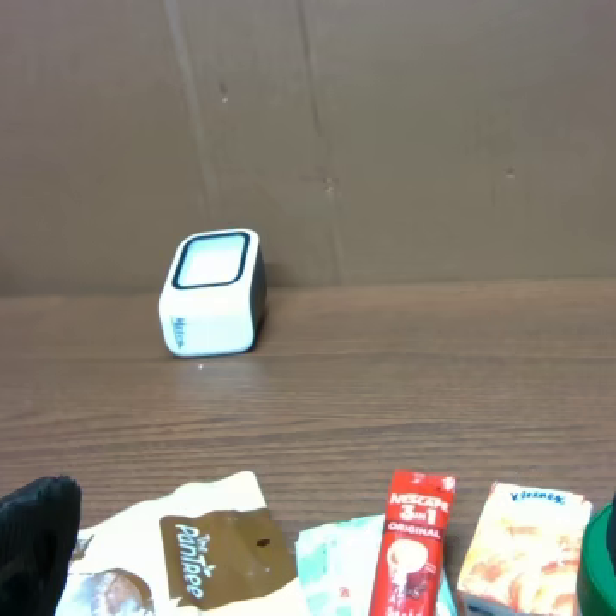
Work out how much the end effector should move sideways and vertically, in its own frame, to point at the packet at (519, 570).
Right 8.1 cm, down 15.0 cm.

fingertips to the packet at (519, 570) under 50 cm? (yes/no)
Yes.

